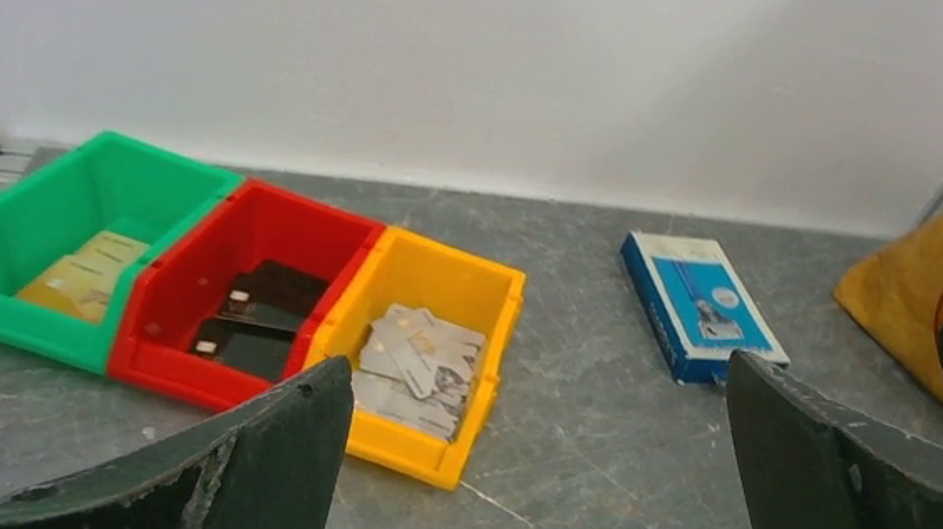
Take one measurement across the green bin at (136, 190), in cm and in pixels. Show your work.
True size ≈ 18.3 cm
Opposite edges: (8, 343), (150, 146)
Size in pixels = √((150 - 8)² + (343 - 146)²) = 243 px
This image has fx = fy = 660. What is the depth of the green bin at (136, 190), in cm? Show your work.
Distance from the camera = focal length · true size / size in pixels = 660 · 18.3 / 243 = 49.7 cm
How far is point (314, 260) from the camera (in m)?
0.554
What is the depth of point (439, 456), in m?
0.431
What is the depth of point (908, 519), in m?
0.076
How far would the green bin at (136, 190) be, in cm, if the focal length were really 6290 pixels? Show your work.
Distance from the camera = focal length · true size / size in pixels = 6290 · 18.3 / 243 = 473.7 cm
